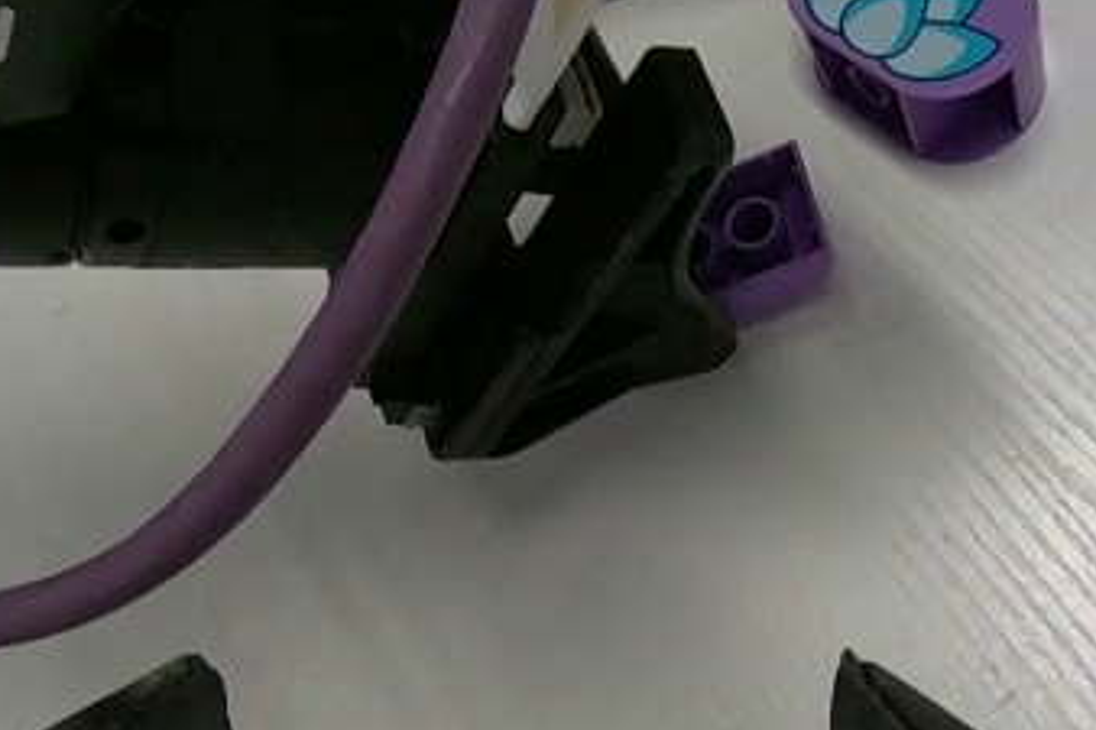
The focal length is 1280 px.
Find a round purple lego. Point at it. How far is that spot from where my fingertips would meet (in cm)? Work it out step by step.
Where the fingertips would meet: at (527, 689), depth ~ 14.9 cm
Round purple lego: at (916, 11), depth ~ 28.7 cm
Forward = object depth - fingertip depth = 28.7 - 14.9 = 13.8 cm
Right of the fingertips ~ 8.2 cm
Down from the fingertips ~ -13.8 cm
Total distance = sqrt(forward**2 + right**2 + down**2) = sqrt(13.8**2 + 8.2**2 + (-13.8)**2) = 21.2 cm
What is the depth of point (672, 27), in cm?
34.8
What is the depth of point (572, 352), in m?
0.273
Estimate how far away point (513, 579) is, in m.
0.331
